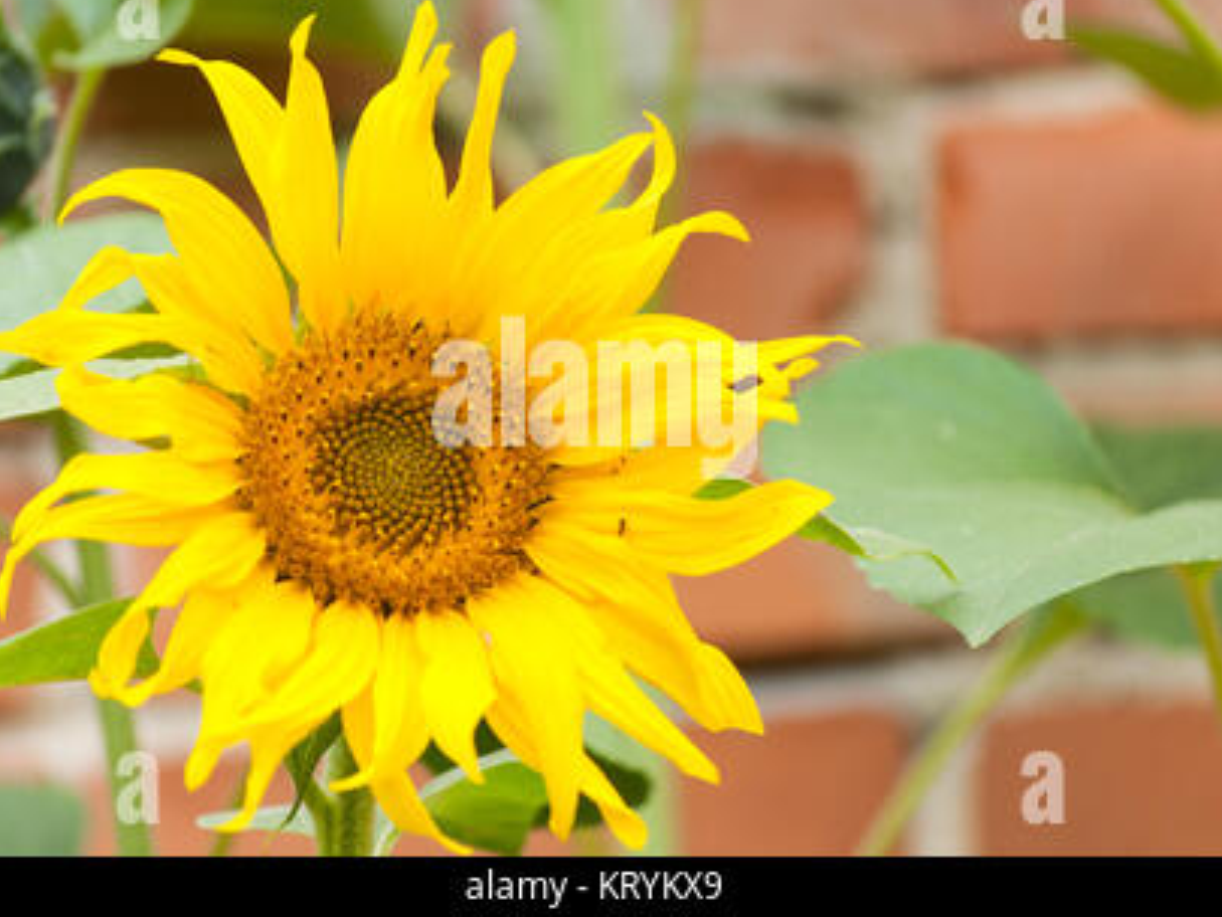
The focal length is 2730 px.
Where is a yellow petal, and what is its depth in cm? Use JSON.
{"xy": [306, 188], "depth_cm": 52.0}
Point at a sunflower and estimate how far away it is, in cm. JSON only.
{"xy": [366, 463], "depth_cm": 54.1}
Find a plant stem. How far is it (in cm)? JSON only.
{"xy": [95, 553], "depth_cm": 65.0}
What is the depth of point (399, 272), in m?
0.540
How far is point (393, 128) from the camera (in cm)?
51.6
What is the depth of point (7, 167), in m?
0.682
